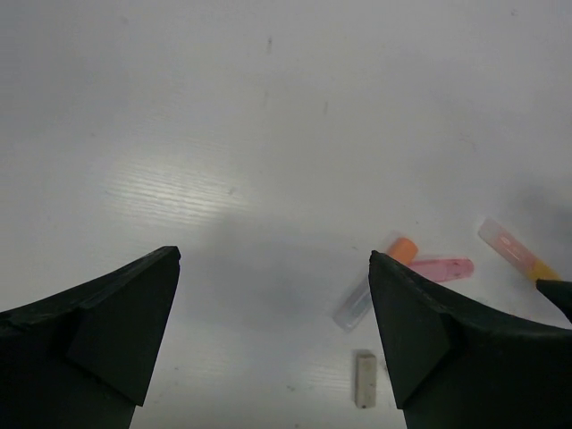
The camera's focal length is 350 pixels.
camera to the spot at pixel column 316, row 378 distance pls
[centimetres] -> 37
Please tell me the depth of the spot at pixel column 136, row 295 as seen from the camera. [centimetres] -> 11
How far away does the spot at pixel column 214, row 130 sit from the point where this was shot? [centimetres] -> 35
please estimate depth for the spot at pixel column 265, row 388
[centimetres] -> 36
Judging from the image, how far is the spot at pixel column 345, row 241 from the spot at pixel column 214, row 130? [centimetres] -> 18
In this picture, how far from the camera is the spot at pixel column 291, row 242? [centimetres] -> 36
